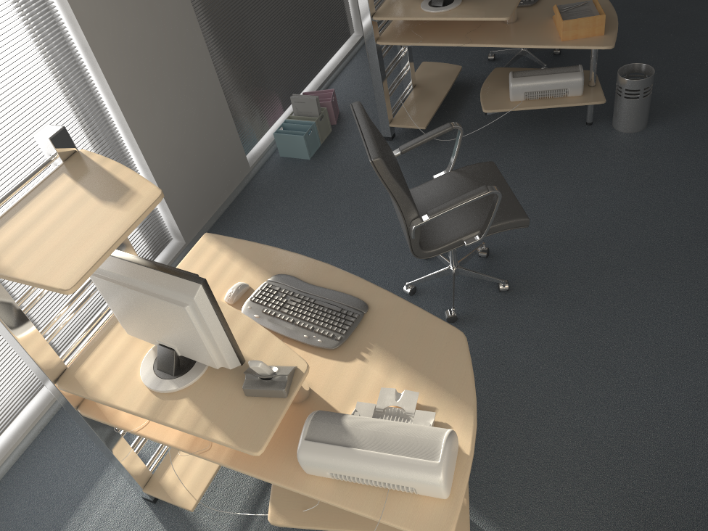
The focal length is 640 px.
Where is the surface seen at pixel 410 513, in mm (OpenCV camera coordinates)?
(159, 691, 1798)

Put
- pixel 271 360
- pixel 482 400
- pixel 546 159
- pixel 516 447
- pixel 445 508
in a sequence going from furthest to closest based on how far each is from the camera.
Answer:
pixel 546 159 → pixel 482 400 → pixel 516 447 → pixel 271 360 → pixel 445 508

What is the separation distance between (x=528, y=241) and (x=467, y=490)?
1.65 metres

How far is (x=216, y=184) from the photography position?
4185mm

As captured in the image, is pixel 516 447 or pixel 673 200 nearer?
pixel 516 447

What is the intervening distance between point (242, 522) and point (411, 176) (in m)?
2.37

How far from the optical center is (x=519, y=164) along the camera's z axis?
4.04 m

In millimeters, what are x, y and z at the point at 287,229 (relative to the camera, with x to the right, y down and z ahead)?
(-412, -223, 3996)

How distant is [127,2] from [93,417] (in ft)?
7.08

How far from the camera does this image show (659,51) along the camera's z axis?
470 centimetres

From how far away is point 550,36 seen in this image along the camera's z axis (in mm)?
3628

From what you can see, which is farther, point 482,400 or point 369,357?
point 482,400

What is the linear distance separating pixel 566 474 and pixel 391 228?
5.78 feet

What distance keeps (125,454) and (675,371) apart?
2336 mm

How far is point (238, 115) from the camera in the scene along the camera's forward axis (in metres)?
4.38

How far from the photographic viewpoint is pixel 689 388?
8.92ft

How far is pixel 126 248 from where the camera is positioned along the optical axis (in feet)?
7.85

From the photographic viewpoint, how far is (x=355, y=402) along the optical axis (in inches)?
82.5

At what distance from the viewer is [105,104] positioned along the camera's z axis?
3.38 m

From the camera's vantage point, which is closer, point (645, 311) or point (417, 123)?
point (645, 311)

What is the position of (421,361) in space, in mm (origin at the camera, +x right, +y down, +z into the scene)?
(226, 323, 2165)

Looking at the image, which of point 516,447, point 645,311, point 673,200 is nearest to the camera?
point 516,447

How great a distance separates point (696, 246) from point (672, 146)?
89cm
